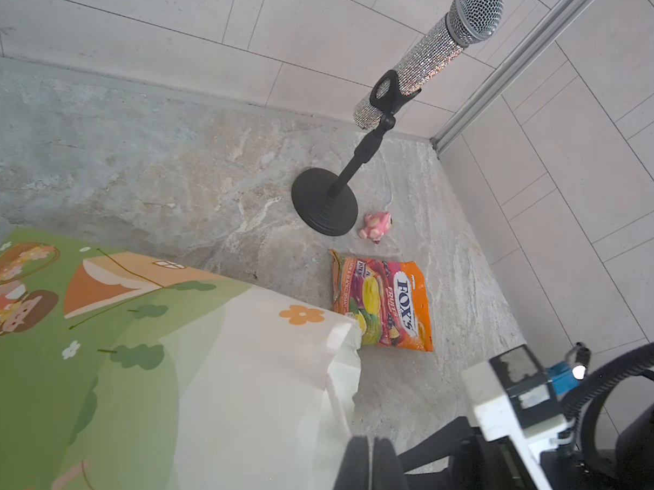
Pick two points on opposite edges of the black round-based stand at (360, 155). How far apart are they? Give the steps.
Real size ≈ 22.1 cm
Opposite edges: (308, 224), (407, 94)
Apparent size = √((407 − 308)² + (224 − 94)²) = 163 px
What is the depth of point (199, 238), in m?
0.442
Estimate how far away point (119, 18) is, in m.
0.446
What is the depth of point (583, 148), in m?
0.684
